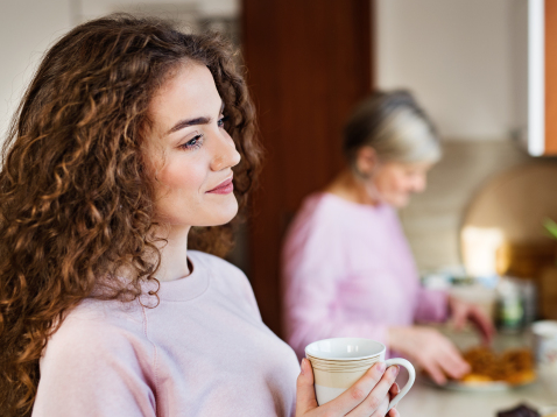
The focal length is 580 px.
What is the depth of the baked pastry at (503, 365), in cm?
152.2
